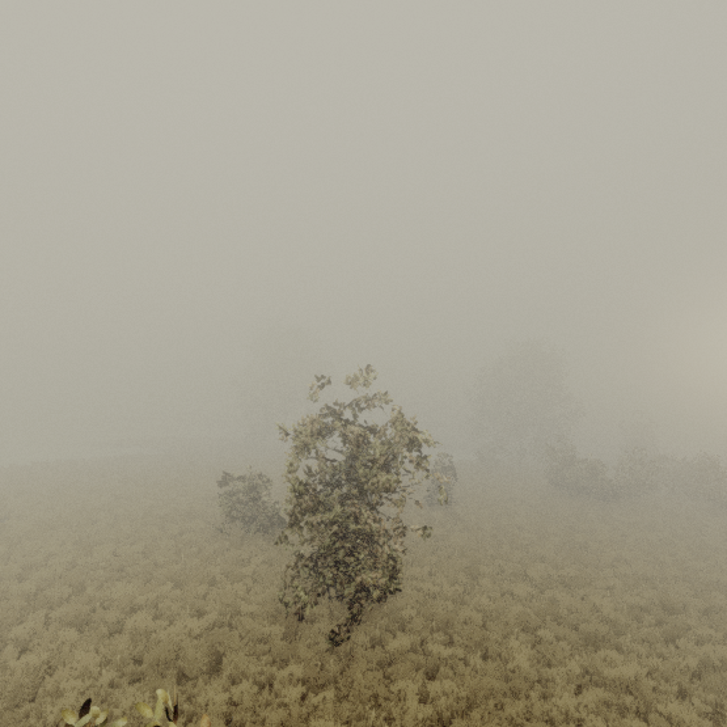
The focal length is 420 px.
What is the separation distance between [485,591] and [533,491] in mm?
22273

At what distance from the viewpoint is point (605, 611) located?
12536 mm

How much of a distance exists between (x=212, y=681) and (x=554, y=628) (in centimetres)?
927

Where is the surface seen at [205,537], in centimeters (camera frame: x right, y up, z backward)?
(-671, -742, -1740)

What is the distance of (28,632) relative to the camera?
32.4 ft

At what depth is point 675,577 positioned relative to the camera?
54.2 ft

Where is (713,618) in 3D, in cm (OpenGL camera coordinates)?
(1047, -771, -1276)

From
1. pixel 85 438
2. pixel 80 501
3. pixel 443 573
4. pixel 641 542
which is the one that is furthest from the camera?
pixel 85 438

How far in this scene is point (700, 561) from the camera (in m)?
18.0

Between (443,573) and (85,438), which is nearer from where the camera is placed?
(443,573)

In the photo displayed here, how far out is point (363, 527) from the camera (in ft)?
34.9

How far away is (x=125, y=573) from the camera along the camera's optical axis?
14076 millimetres

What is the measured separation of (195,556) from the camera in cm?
1511

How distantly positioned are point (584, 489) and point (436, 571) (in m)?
22.7

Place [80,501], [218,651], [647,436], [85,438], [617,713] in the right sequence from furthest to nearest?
[85,438]
[647,436]
[80,501]
[218,651]
[617,713]

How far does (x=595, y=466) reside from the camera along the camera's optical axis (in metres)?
31.7

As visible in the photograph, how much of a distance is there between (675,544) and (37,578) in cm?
2661

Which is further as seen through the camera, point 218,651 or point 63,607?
point 63,607

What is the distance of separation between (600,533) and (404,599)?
1380 cm

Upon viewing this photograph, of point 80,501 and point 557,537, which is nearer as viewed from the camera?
point 557,537
